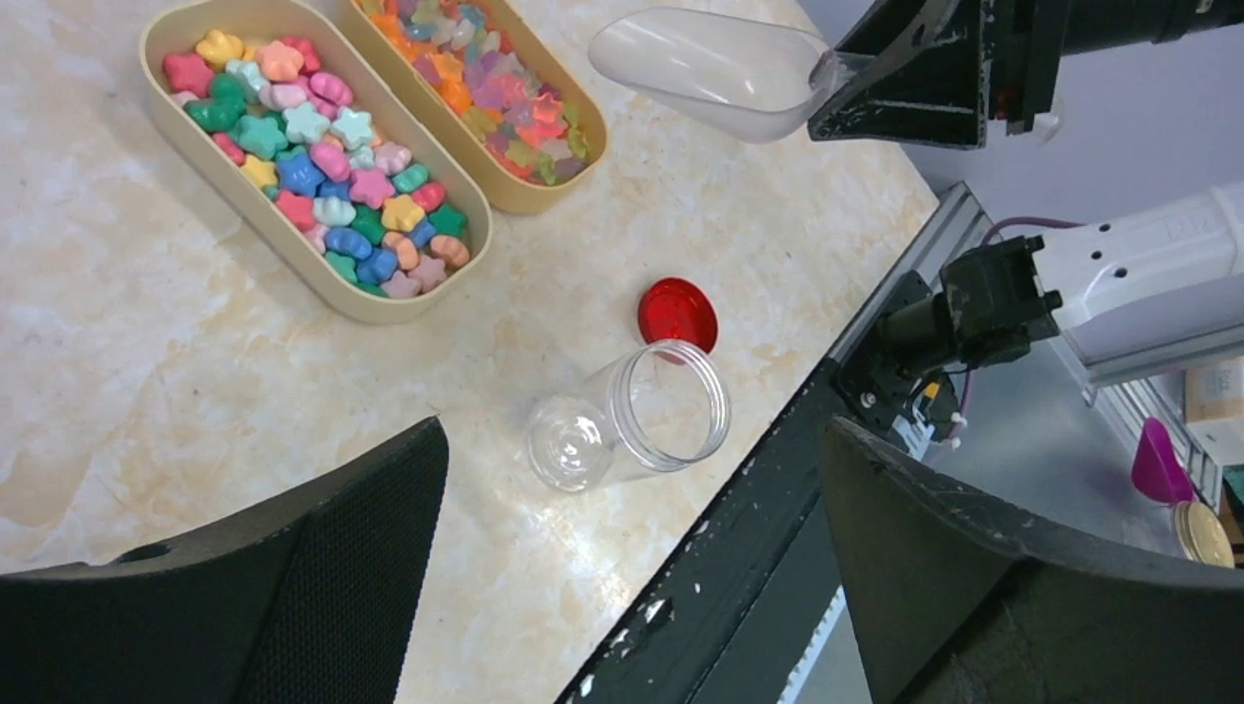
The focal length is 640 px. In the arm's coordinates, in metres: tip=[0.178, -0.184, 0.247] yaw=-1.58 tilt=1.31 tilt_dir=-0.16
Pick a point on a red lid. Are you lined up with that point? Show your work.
Red lid: pixel (675, 308)
Going straight down, the gripper lands at: (417, 538)
Gap right in the image ~ 0.164 m
Gap up in the image ~ 0.177 m
Image right, in the arm's axes = (cos(yaw), sin(yaw)) = (cos(-1.58), sin(-1.58)) = (-0.009, -1.000)
Image up, in the arm's axes = (-sin(yaw), cos(yaw)) = (1.000, -0.009)
Move = gap right * image right + gap up * image up = 0.164 * (-0.009, -1.000) + 0.177 * (1.000, -0.009) = (0.176, -0.166) m
Goal = tip + move = (0.178, -0.184) + (0.176, -0.166) = (0.354, -0.350) m
Length of the move = sqrt(0.176**2 + (-0.166)**2) = 0.242 m
Lined up (within 0.02 m)? 0.242 >= 0.02, so no
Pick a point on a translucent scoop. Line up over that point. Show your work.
Translucent scoop: pixel (744, 74)
Going straight down, the gripper lands at: (417, 538)
Gap right in the image ~ 0.086 m
Gap up in the image ~ 0.202 m
Image right, in the arm's axes = (cos(yaw), sin(yaw)) = (cos(-1.58), sin(-1.58)) = (-0.009, -1.000)
Image up, in the arm's axes = (-sin(yaw), cos(yaw)) = (1.000, -0.009)
Move = gap right * image right + gap up * image up = 0.086 * (-0.009, -1.000) + 0.202 * (1.000, -0.009) = (0.201, -0.088) m
Goal = tip + move = (0.178, -0.184) + (0.201, -0.088) = (0.379, -0.272) m
Length of the move = sqrt(0.201**2 + (-0.088)**2) = 0.219 m
Lined up to begin with (within 0.02 m)? 0.219 >= 0.02, so no
